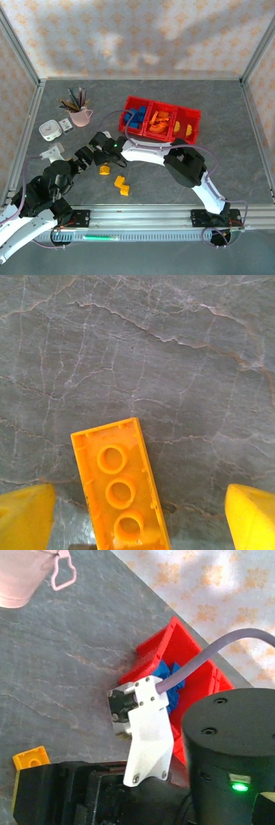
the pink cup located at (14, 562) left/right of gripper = left
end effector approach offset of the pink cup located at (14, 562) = 25.6 cm
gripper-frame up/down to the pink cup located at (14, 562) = up 7.3 cm
